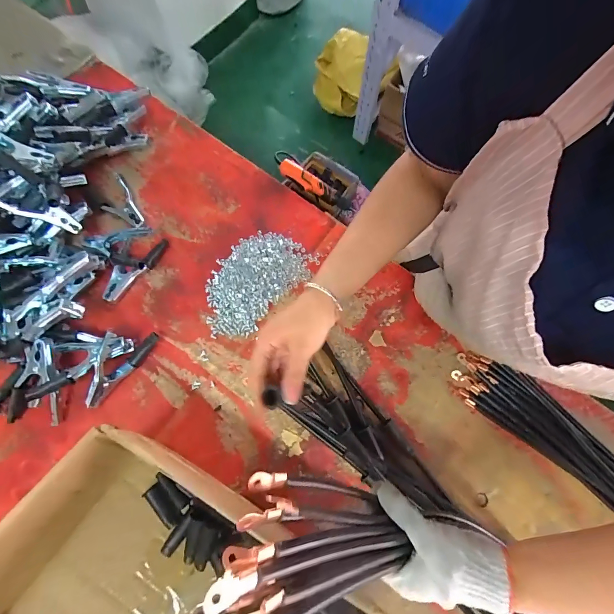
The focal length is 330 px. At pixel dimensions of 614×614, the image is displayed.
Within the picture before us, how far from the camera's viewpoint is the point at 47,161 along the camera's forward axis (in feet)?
1.83

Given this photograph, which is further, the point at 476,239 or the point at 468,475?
the point at 468,475

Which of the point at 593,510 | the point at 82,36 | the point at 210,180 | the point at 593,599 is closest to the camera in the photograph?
the point at 593,599

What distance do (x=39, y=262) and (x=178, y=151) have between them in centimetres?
35.3

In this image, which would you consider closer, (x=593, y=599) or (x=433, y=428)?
(x=593, y=599)

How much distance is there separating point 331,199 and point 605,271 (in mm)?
823

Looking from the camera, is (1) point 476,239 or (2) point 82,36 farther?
(2) point 82,36

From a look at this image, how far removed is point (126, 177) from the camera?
67.8cm

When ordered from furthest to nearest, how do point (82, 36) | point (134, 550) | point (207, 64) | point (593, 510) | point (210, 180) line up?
point (207, 64), point (82, 36), point (210, 180), point (593, 510), point (134, 550)

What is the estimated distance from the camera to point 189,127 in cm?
73.4

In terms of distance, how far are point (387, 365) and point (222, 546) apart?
357 millimetres

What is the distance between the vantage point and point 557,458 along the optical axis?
0.50 m

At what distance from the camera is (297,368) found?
340 millimetres

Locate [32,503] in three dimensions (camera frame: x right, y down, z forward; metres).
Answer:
(-0.290, 0.208, 0.352)

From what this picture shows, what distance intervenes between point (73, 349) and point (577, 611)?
0.68 metres

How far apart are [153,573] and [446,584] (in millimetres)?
379

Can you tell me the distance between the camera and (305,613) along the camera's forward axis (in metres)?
0.23

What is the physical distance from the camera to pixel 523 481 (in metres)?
0.52

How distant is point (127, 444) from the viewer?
393 millimetres

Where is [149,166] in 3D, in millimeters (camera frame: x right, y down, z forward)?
(-327, -293, 693)

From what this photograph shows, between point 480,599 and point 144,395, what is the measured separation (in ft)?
1.67

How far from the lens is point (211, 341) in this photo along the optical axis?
580 millimetres

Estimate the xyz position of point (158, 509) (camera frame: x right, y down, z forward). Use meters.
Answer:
(-0.207, 0.283, 0.465)
